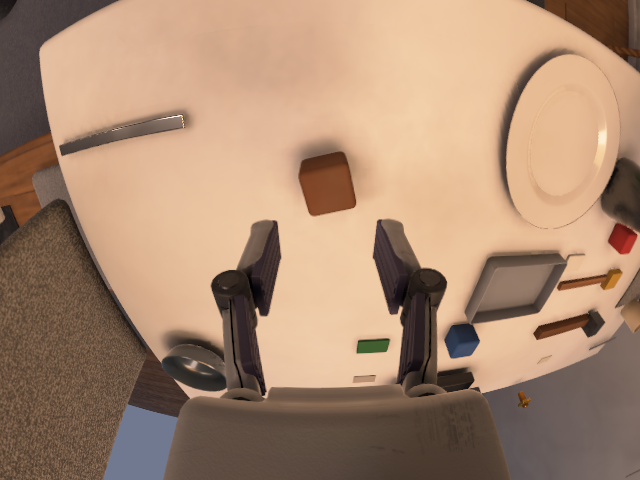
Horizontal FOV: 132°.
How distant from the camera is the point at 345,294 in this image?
411 mm

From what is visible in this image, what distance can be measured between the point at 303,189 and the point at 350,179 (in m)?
0.046

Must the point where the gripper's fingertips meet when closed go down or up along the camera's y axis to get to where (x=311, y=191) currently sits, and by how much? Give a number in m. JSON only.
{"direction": "up", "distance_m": 0.053}

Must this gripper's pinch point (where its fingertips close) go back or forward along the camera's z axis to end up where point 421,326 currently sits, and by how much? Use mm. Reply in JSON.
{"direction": "back", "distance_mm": 54}

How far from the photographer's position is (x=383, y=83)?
0.813 ft

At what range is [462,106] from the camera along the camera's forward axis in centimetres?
25.6

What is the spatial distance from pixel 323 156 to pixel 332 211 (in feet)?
0.196

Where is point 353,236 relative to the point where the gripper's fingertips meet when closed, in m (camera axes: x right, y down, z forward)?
(0.039, -0.011, 0.216)

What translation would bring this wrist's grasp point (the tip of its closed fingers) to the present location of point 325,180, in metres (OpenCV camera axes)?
(0.001, -0.063, 0.121)

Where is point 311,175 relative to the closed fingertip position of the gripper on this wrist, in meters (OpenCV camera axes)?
(-0.012, -0.067, 0.119)

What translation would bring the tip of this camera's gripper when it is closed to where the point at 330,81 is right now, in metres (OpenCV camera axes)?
(0.007, -0.166, 0.112)

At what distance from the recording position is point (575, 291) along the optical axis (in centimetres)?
43.7

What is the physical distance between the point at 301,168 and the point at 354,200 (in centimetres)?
6.1

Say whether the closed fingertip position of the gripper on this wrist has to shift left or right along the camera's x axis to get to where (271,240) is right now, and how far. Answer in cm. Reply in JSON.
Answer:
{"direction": "left", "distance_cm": 2.6}

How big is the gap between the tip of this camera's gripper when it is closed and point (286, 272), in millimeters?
258

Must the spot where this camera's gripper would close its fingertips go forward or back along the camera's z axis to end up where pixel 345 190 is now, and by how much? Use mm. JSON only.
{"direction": "forward", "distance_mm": 127}

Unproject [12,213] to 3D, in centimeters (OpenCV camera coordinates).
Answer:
(-123.5, -10.6, 61.3)

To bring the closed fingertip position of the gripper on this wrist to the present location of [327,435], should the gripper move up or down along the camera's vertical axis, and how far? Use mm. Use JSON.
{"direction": "down", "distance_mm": 31}

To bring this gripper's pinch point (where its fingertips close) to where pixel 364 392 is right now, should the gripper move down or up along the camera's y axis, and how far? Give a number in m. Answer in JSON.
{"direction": "down", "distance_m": 0.028}

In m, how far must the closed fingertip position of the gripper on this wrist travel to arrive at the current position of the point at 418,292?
0.052
